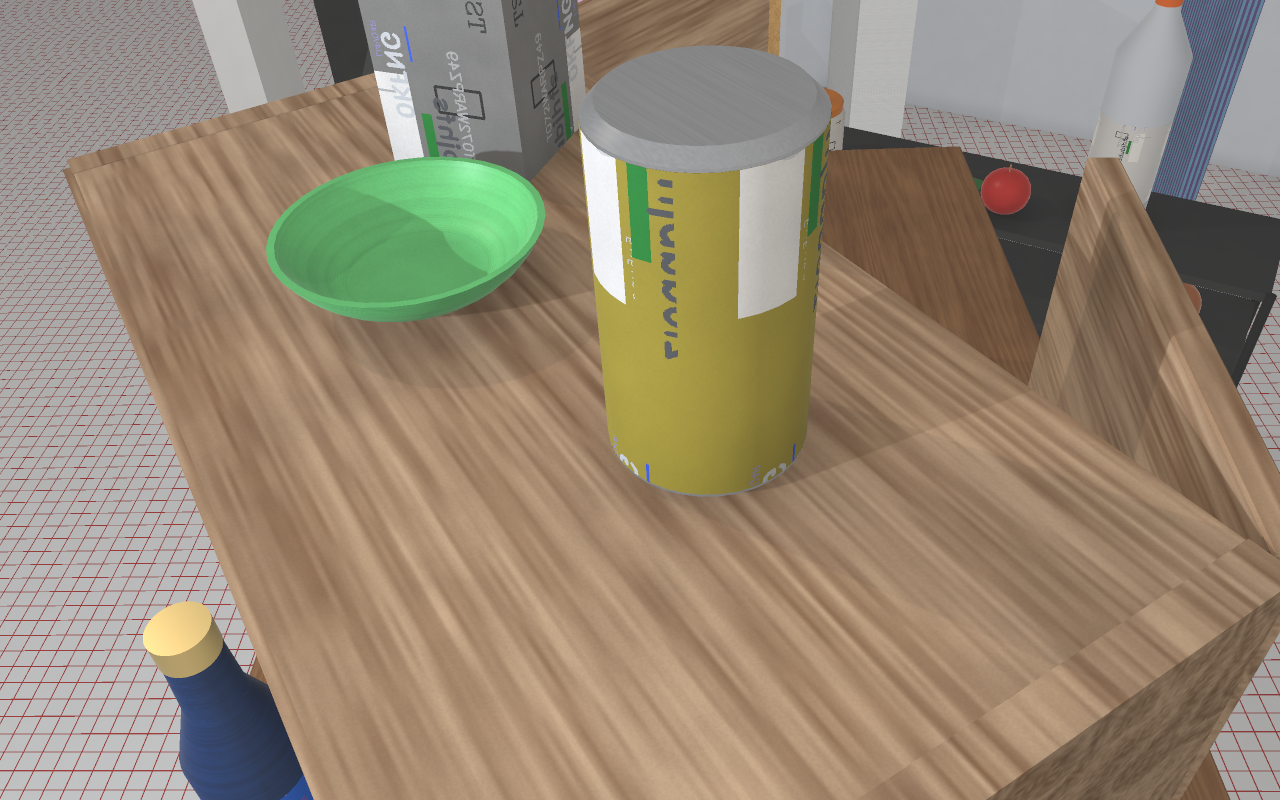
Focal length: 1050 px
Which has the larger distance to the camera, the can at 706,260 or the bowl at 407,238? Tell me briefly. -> Farther: the bowl
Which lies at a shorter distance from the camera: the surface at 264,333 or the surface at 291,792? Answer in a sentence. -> The surface at 264,333 is closer.
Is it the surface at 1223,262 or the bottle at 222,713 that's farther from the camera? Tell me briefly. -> Looks like the surface at 1223,262.
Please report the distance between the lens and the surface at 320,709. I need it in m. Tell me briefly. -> Approximately 0.280 m.
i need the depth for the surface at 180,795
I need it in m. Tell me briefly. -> Around 1.603 m.
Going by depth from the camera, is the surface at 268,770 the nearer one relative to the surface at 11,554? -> Yes
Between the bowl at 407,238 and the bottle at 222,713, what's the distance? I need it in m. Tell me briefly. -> Straight line: 0.245 m.
